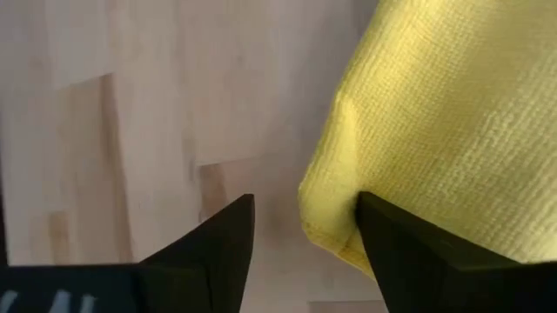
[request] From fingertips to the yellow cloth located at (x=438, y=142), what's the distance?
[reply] About 2.0 in.
